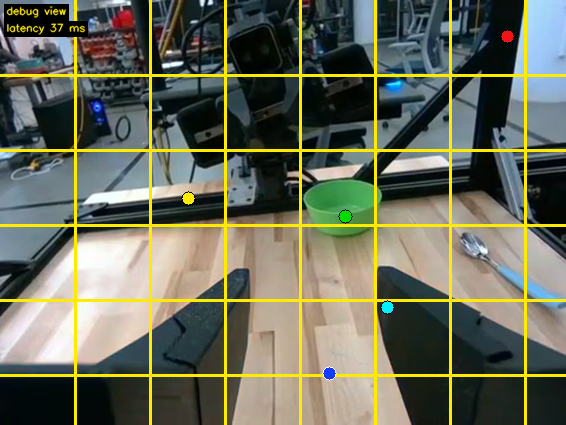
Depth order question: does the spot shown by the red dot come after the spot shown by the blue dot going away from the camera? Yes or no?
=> yes
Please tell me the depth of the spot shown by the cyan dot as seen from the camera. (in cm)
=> 9.6 cm
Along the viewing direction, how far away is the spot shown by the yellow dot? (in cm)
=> 71.7 cm
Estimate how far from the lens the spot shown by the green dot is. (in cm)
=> 55.1 cm
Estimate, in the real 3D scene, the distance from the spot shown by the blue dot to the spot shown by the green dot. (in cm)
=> 24.5 cm
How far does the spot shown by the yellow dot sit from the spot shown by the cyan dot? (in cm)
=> 65.6 cm
